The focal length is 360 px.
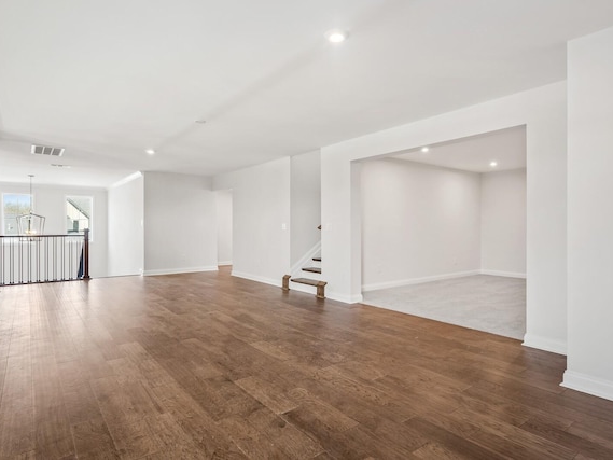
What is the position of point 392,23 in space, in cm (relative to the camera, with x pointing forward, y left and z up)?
(239, -58, 138)

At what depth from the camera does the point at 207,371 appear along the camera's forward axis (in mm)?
2965

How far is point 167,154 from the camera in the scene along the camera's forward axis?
676 cm

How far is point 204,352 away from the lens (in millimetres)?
3398

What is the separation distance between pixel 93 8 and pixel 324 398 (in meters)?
2.92

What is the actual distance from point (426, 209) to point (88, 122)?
6076 mm

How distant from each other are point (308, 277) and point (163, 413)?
452 cm

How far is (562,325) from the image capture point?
3292 millimetres

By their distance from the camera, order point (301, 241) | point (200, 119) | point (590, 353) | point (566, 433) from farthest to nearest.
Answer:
point (301, 241), point (200, 119), point (590, 353), point (566, 433)

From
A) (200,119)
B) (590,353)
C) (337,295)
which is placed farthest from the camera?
(337,295)

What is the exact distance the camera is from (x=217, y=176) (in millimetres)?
9604

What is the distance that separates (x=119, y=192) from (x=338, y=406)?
1073 cm

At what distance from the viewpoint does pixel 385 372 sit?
292cm

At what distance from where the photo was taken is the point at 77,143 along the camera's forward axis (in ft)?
19.4

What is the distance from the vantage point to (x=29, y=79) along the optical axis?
11.1 feet

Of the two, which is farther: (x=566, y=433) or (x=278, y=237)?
(x=278, y=237)

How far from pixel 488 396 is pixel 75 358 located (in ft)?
11.2

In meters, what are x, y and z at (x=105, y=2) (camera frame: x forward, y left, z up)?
(2.20, 1.21, 1.37)

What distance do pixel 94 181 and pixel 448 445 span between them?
450 inches

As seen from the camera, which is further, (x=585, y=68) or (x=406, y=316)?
(x=406, y=316)

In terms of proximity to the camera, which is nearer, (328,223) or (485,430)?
(485,430)

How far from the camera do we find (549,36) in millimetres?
2548

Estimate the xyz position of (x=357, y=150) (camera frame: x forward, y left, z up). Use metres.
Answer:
(5.43, -0.77, 1.21)
